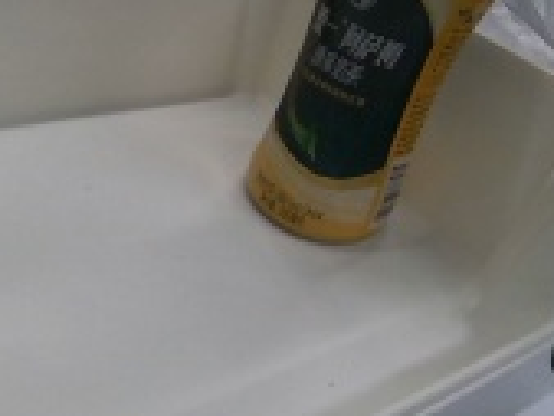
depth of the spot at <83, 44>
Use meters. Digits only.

0.30

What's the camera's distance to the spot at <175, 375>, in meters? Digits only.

0.21

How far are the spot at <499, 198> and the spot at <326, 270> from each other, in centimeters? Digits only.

7

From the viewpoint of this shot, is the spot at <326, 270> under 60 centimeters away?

Yes

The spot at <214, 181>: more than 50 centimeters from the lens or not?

No

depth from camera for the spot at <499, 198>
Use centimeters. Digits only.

28

